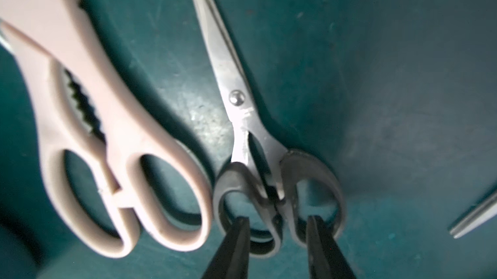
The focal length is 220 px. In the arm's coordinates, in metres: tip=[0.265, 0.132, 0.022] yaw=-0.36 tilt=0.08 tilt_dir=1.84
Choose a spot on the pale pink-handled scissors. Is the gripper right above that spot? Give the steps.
Pale pink-handled scissors: at (86, 67)
Going straight down, the gripper lands at: (277, 223)
Offset right in the image ≈ -0.066 m
Offset up in the image ≈ 0.067 m
Image right, in the arm's axes = (cos(yaw), sin(yaw)) = (cos(-0.36), sin(-0.36)) = (0.936, -0.352)
Image up, in the arm's axes = (-sin(yaw), cos(yaw)) = (0.352, 0.936)
Move = offset right * image right + offset up * image up = -0.066 * (0.936, -0.352) + 0.067 * (0.352, 0.936) = (-0.038, 0.086) m
Target = tip + move = (0.265, 0.132) + (-0.038, 0.086) = (0.227, 0.218) m
Length of the move = sqrt((-0.038)^2 + 0.086^2) = 0.094 m
Lined up (within 0.02 m)? 0.094 >= 0.02, so no
